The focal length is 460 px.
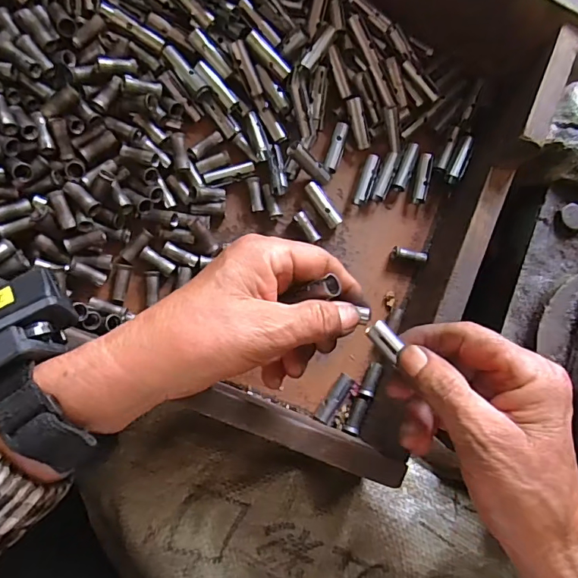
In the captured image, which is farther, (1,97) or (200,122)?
(200,122)

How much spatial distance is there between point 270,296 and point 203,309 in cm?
3.7

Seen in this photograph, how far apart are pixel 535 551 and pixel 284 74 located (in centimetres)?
31.4

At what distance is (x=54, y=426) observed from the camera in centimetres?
19.8

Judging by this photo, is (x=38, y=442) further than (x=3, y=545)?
No

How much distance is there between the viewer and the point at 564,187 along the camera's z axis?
343 millimetres

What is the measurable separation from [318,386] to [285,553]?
116mm

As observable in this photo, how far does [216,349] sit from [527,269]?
243mm

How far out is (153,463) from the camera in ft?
1.045

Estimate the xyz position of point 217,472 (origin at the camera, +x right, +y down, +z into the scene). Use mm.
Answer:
(-49, 127, 320)

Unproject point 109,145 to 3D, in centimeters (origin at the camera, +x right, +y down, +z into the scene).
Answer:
(-12.1, -9.7, 31.3)

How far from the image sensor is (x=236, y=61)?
1.052 ft

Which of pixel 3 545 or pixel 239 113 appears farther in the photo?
pixel 239 113

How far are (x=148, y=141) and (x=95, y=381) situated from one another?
0.180 metres

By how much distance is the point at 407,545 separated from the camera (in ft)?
1.034

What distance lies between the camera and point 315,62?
326mm

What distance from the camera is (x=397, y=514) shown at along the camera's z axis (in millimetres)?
320

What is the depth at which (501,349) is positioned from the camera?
0.230 meters

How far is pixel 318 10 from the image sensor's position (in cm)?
32.8

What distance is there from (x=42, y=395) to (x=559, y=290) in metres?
0.320

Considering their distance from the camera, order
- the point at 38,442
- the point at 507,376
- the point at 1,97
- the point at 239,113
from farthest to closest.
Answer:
1. the point at 239,113
2. the point at 1,97
3. the point at 507,376
4. the point at 38,442

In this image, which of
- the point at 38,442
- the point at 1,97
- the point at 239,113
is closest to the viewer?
the point at 38,442

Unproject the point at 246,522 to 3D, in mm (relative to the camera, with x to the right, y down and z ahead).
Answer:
(-30, 163, 324)
